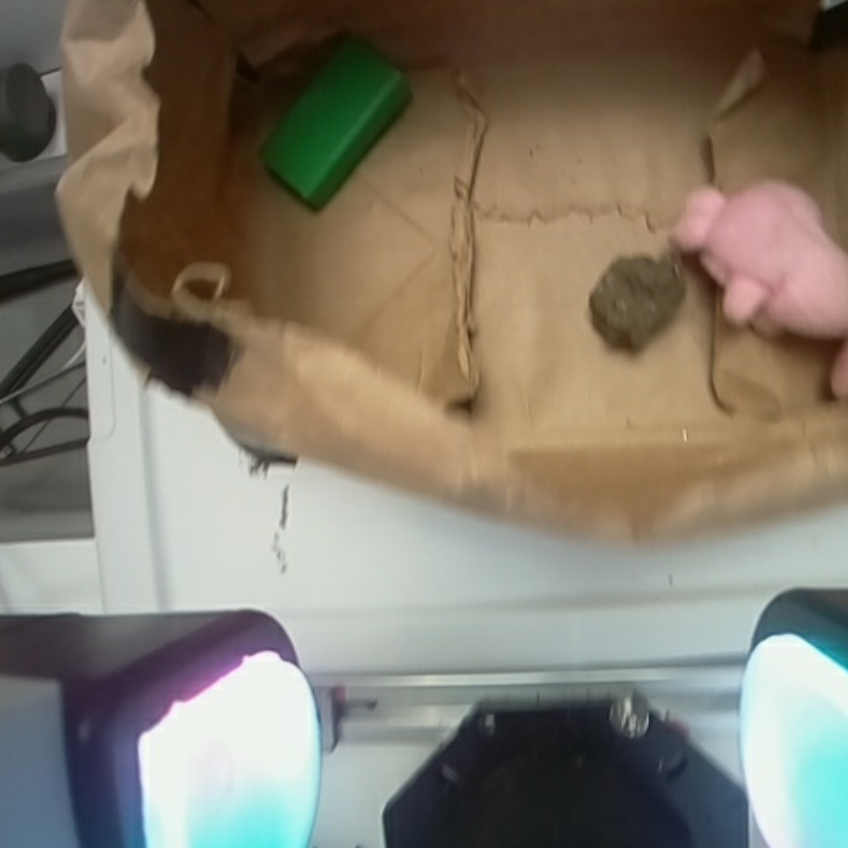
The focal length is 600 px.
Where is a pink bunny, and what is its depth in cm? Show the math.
Position in the image: (762, 243)
Endpoints: (738, 322), (835, 242)
Size in pixels = sqrt((835 - 738)**2 + (322 - 242)**2) = 126 px
Real size ~ 4.5 cm
Depth = focal length * real size / size in pixels = 600 * 4.5 / 126 = 21.4 cm
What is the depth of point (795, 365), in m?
0.24
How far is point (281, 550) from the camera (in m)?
0.24
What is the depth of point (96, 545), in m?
0.25
